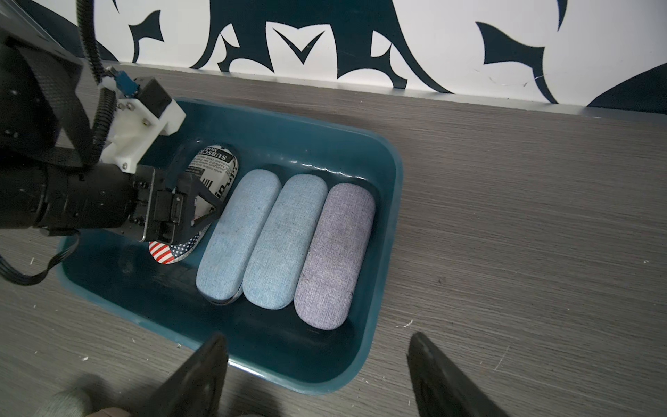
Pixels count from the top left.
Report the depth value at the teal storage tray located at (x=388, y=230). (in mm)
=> 224 millimeters
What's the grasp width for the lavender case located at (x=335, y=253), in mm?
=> 58 millimeters
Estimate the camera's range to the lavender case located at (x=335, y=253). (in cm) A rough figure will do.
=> 25 centimeters
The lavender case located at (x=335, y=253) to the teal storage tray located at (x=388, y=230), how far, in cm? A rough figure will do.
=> 6 centimeters
